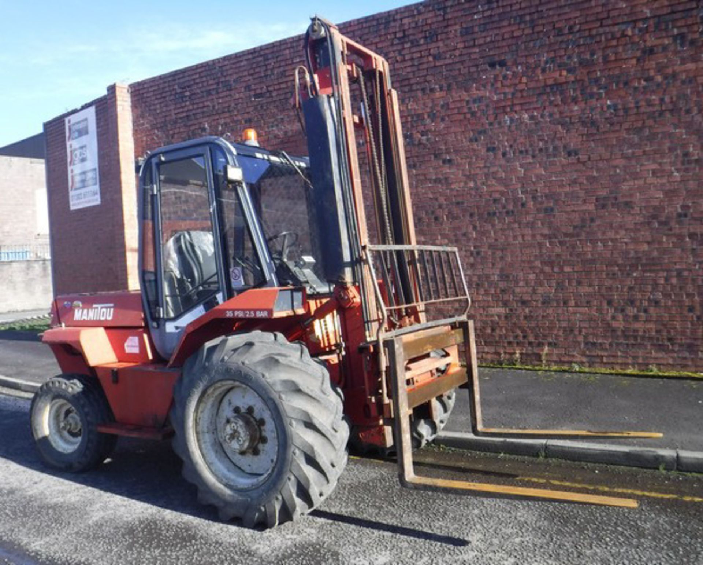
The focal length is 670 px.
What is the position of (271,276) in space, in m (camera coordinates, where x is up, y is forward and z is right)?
(0.04, 5.02, -0.60)

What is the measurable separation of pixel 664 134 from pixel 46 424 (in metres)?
7.49

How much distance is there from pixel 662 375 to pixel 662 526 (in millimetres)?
4238

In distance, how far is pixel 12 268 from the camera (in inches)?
1086

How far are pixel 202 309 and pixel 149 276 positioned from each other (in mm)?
639

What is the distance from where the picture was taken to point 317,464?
4125 millimetres

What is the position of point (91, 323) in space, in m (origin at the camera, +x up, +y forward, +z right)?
(-0.37, 6.07, -2.37)

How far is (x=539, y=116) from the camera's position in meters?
8.72

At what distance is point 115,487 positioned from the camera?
539cm

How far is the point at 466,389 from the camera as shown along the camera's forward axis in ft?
19.7

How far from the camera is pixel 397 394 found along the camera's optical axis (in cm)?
420

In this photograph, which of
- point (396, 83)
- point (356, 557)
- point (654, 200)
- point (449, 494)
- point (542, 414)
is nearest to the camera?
point (356, 557)

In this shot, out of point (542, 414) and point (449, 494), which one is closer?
point (449, 494)

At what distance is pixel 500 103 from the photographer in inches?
353

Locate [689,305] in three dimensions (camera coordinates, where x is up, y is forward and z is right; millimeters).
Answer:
(-274, 8062, 4080)

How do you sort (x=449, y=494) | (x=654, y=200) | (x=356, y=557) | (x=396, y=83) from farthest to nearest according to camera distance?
(x=396, y=83), (x=654, y=200), (x=449, y=494), (x=356, y=557)

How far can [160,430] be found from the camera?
523 cm

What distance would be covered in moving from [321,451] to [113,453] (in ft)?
10.2

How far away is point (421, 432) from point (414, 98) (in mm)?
5651

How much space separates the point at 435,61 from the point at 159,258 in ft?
18.2

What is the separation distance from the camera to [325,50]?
15.4 ft

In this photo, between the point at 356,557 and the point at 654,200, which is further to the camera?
the point at 654,200
